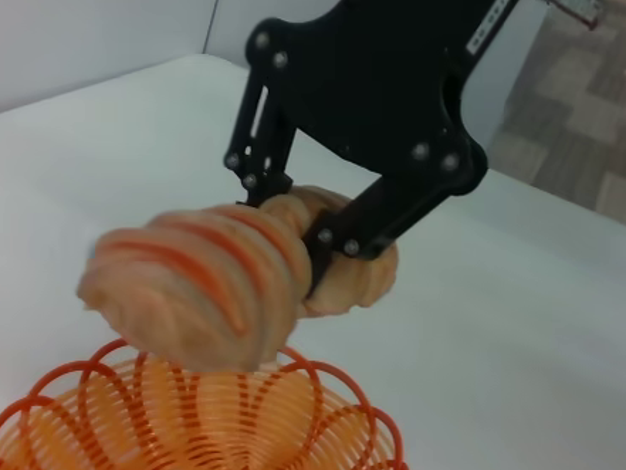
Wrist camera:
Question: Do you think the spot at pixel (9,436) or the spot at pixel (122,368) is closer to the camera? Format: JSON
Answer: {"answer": "spot at pixel (9,436)"}

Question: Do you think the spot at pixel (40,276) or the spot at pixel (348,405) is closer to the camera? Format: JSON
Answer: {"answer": "spot at pixel (348,405)"}

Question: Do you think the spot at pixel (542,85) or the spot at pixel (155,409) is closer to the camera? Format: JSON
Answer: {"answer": "spot at pixel (155,409)"}

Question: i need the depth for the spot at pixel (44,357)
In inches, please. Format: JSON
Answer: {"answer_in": 15.6}

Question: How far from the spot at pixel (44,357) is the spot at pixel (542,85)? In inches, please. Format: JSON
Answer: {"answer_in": 141.7}

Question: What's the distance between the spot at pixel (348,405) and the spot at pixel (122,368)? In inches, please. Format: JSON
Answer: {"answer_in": 3.9}

